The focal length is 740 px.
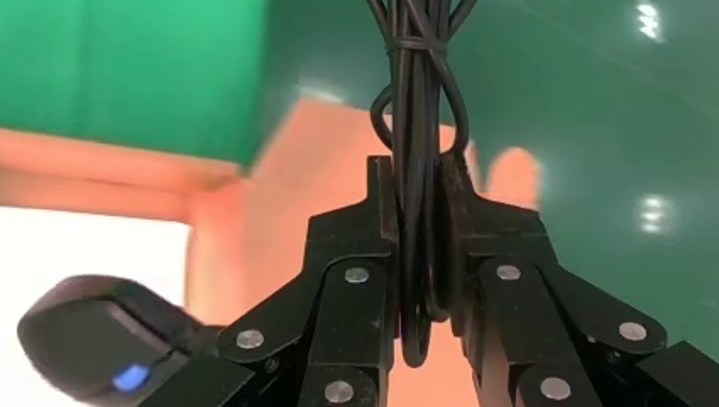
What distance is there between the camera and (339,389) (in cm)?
9.0

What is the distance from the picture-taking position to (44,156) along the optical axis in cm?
35.6

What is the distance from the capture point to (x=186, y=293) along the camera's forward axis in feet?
1.374

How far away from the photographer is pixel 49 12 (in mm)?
384

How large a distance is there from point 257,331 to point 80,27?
1.114 ft

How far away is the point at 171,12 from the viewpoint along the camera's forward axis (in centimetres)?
43.2

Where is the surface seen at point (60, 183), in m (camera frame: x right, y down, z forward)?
(-0.153, -0.011, 0.380)

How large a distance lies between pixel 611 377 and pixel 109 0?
0.378 metres

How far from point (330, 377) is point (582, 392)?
3.0cm

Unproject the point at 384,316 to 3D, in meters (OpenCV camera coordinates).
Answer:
(0.004, 0.016, 0.104)

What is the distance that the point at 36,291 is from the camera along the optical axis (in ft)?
1.205

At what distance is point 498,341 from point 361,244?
0.034 meters

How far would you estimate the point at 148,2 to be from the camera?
42.3 centimetres

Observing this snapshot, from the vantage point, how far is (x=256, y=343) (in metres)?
0.101

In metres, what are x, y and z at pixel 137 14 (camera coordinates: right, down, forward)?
(-0.126, -0.108, 0.417)

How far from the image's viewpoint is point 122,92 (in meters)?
0.406
